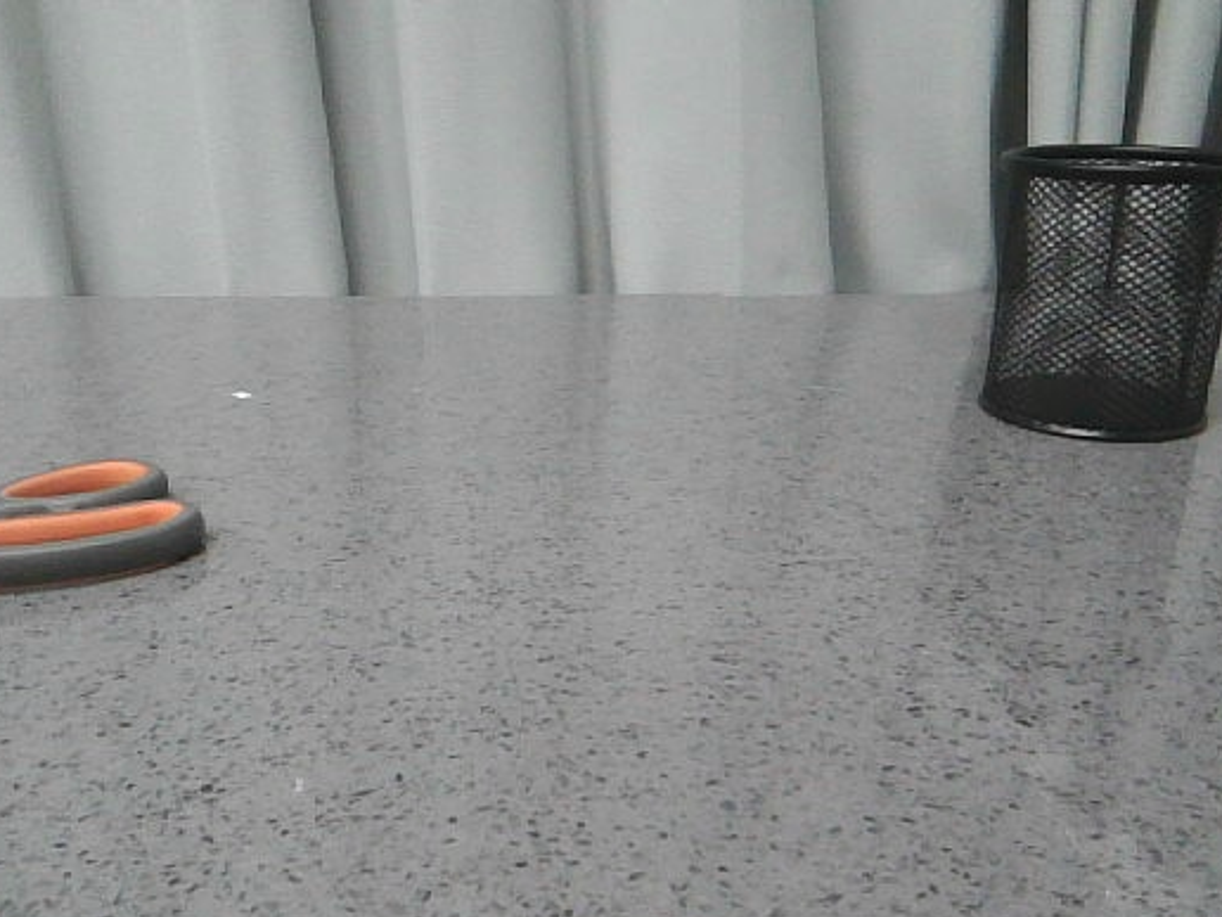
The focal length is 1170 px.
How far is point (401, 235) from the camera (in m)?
0.701
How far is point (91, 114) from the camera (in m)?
0.682
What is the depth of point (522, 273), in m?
0.673
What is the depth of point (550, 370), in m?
0.698
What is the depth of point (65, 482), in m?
0.372
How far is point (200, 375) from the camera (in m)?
0.733
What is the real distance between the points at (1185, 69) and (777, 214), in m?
0.243
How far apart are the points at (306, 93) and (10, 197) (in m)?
0.176
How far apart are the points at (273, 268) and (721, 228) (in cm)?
25.6
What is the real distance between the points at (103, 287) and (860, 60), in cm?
47.3
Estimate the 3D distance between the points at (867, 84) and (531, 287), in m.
0.230
